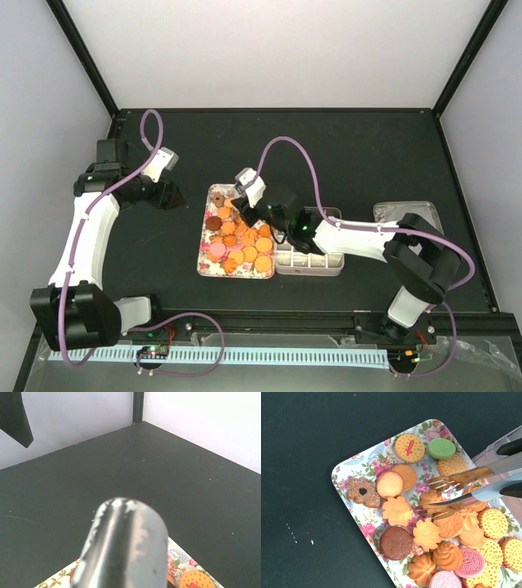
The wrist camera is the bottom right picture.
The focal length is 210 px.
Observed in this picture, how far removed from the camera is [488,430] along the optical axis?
1.328 feet

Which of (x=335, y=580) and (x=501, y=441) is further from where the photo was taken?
(x=501, y=441)

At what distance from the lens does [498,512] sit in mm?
336

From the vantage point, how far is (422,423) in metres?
0.35

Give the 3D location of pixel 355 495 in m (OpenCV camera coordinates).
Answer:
(-0.050, 0.008, 0.290)

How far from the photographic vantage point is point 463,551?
0.30 m

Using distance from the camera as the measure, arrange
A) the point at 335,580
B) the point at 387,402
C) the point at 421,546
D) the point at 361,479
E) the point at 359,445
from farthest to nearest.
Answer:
1. the point at 387,402
2. the point at 359,445
3. the point at 361,479
4. the point at 421,546
5. the point at 335,580

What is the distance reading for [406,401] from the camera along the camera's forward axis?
38.1cm

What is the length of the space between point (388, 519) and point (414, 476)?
80mm

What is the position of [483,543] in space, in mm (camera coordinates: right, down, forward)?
(129, 75, 300)

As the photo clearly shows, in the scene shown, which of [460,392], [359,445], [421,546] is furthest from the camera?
[460,392]

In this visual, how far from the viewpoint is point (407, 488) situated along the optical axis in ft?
1.03

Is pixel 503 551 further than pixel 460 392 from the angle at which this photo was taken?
No

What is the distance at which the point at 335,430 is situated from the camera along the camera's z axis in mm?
330

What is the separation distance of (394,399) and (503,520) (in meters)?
0.27

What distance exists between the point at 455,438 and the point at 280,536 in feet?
1.05

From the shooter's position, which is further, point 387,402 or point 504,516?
point 387,402

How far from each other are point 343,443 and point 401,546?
17.9 cm

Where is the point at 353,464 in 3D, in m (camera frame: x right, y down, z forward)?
(-0.057, -0.038, 0.310)

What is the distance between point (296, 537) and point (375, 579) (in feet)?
0.39

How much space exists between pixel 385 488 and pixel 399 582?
129mm

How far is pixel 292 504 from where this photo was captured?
0.28 m

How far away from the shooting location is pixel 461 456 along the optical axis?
35.7 centimetres
